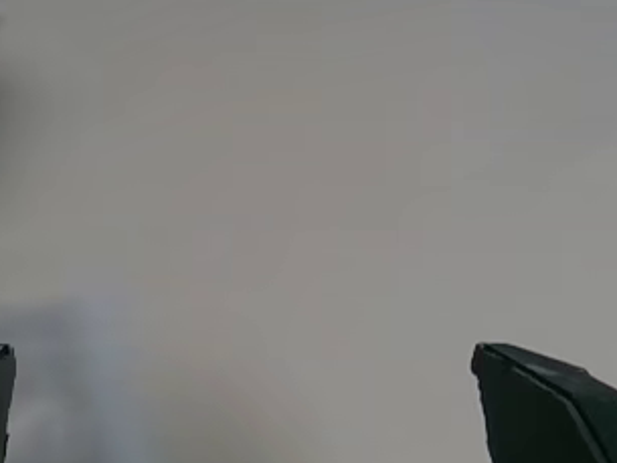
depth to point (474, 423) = 10.8 in
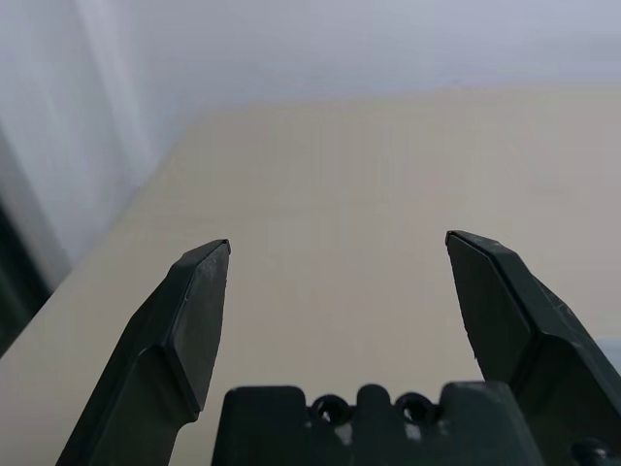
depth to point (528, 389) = 3.3 in
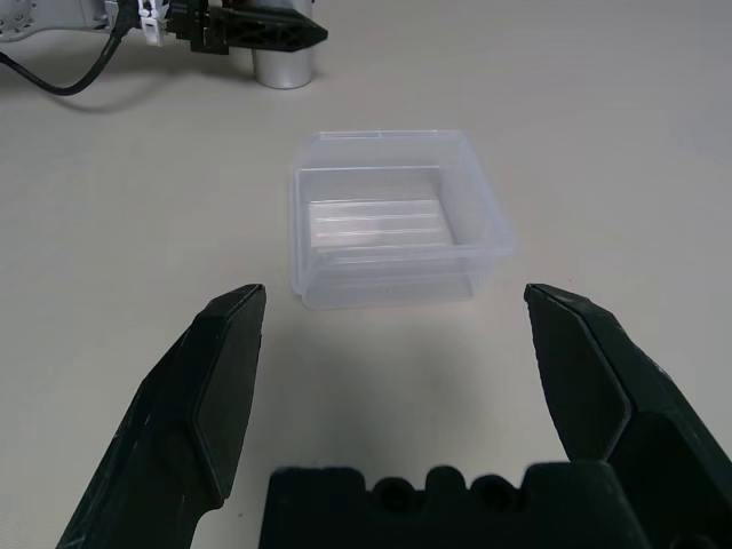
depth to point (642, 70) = 17.5 in
